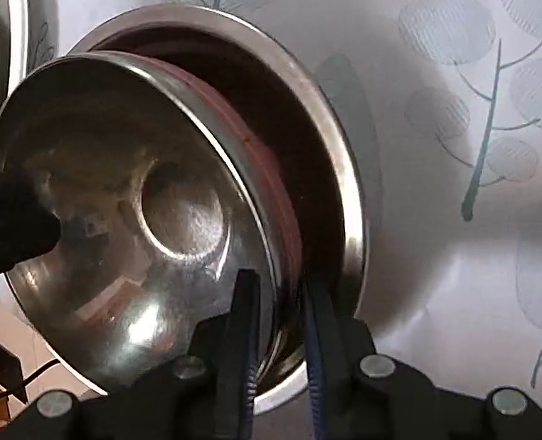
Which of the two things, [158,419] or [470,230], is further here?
[470,230]

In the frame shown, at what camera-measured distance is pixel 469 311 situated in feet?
0.506

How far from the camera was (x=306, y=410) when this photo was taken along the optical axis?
190 millimetres

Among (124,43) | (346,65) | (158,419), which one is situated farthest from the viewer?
(346,65)

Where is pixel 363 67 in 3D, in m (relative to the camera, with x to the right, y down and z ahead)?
(0.035, -0.057, 0.154)

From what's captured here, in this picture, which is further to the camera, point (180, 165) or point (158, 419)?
point (180, 165)

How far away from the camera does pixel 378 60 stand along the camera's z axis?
151 mm

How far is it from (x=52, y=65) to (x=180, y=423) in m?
0.104

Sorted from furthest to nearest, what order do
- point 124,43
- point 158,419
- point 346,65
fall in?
point 346,65 > point 124,43 > point 158,419

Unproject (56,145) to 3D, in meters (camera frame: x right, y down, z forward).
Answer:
(-0.079, -0.026, 0.144)

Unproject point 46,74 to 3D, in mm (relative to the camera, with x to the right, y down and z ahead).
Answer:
(-70, -43, 117)

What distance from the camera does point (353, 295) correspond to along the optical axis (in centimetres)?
11.1

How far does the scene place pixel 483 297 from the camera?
0.495 feet

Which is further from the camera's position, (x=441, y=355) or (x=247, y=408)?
(x=441, y=355)

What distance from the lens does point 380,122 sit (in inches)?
6.13

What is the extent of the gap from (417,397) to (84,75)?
122mm

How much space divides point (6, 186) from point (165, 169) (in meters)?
0.067

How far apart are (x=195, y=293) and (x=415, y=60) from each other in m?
0.116

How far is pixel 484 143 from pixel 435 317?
0.069 metres

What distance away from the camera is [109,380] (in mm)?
148

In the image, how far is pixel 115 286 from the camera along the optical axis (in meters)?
0.160

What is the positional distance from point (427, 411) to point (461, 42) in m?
0.128

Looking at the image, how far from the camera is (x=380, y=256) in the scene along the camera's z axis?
0.165 m
